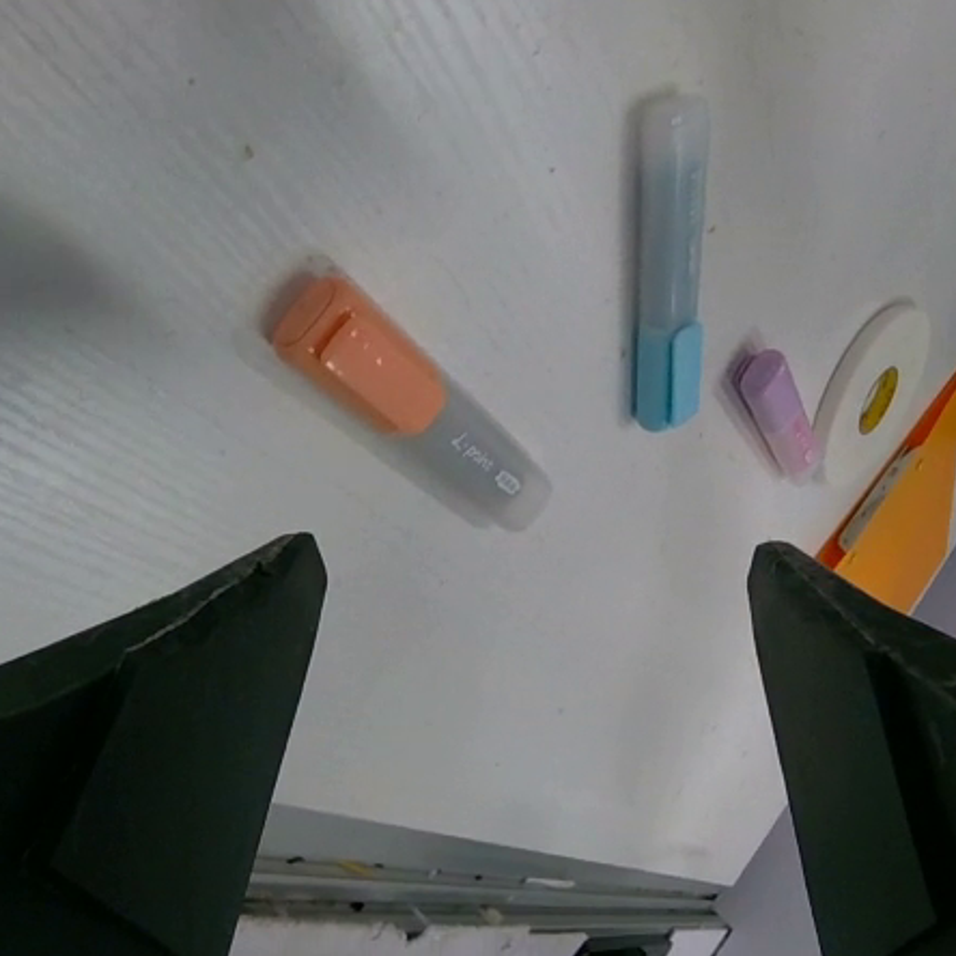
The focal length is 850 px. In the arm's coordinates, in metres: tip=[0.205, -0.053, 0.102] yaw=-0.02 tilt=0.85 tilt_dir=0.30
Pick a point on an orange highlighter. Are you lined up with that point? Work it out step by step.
Orange highlighter: at (397, 397)
Spot straight below the gripper: (266, 374)
Offset right in the image ≈ 0.024 m
Offset up in the image ≈ -0.010 m
Image right, in the arm's axes = (cos(yaw), sin(yaw)) = (cos(-0.02), sin(-0.02)) = (1.000, -0.020)
Image up, in the arm's axes = (-sin(yaw), cos(yaw)) = (0.020, 1.000)
Move = offset right × image right + offset up × image up = 0.024 × (1.000, -0.020) + (-0.010) × (0.020, 1.000) = (0.024, -0.010) m
Goal = tip + move = (0.205, -0.053) + (0.024, -0.010) = (0.229, -0.063) m
Length of the move = √(0.024² + (-0.010)²) = 0.026 m
Lined up (within 0.02 m)? 0.026 ≥ 0.02, so no
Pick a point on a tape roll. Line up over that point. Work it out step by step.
Tape roll: at (870, 375)
Spot straight below the gripper: (266, 374)
Offset right in the image ≈ 0.319 m
Offset up in the image ≈ -0.135 m
Image right, in the arm's axes = (cos(yaw), sin(yaw)) = (cos(-0.02), sin(-0.02)) = (1.000, -0.020)
Image up, in the arm's axes = (-sin(yaw), cos(yaw)) = (0.020, 1.000)
Move = offset right × image right + offset up × image up = 0.319 × (1.000, -0.020) + (-0.135) × (0.020, 1.000) = (0.316, -0.141) m
Goal = tip + move = (0.205, -0.053) + (0.316, -0.141) = (0.521, -0.194) m
Length of the move = √(0.316² + (-0.141)²) = 0.346 m
Lined up before moving (within 0.02 m)? 0.346 ≥ 0.02, so no
